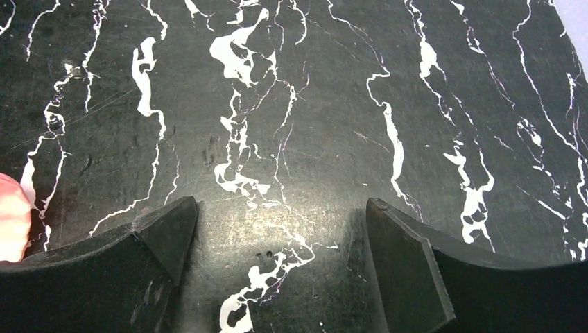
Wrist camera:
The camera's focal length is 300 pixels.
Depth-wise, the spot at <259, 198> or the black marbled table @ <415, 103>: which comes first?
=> That would be the spot at <259, 198>.
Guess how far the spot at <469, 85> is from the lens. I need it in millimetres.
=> Close to 194 millimetres.
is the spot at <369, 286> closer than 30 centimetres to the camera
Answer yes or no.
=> yes
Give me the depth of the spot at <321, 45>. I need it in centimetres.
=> Depth: 19.2 centimetres.
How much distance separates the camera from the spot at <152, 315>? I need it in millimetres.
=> It's roughly 100 millimetres from the lens.
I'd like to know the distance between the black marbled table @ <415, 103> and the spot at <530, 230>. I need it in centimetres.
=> Just about 9.8 centimetres.
